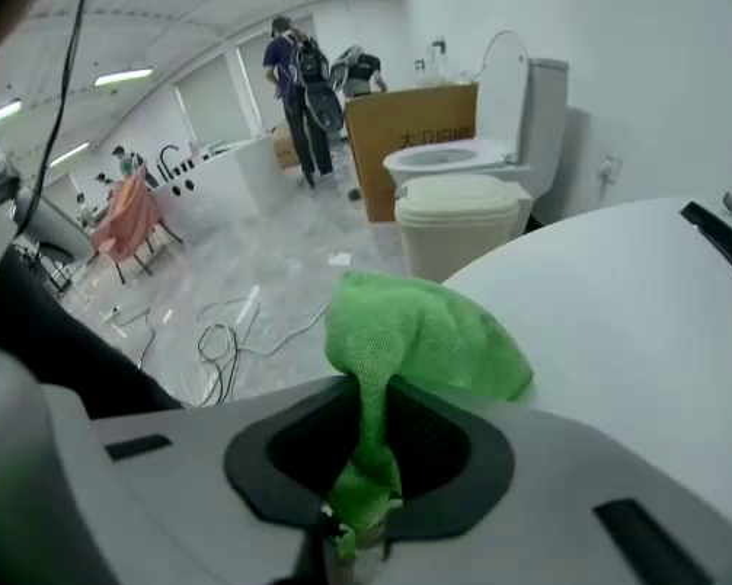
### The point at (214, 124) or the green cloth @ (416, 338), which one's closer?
green cloth @ (416, 338)

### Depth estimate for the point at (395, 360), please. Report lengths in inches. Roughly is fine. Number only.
4

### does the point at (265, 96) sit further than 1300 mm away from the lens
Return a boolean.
true

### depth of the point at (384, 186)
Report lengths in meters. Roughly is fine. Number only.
1.05

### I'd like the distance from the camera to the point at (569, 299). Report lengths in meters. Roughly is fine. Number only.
0.15

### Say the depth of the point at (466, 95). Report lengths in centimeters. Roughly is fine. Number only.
68

